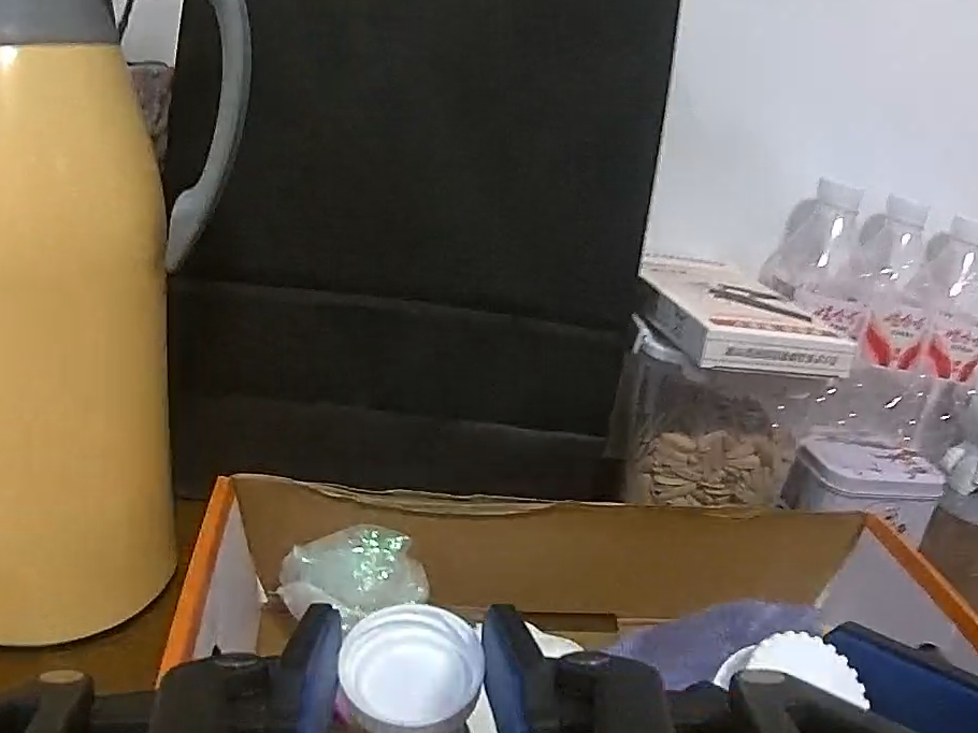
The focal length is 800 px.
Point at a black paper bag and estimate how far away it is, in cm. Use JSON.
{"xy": [419, 195], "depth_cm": 39.7}
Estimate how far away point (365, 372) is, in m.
0.43
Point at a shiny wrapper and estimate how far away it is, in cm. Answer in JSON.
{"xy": [360, 559], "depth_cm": 31.6}
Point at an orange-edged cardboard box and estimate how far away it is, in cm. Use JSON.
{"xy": [548, 544], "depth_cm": 36.0}
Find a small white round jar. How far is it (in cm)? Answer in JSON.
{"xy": [410, 676], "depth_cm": 12.8}
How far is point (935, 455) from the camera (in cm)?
54.4
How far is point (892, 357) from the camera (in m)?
0.49
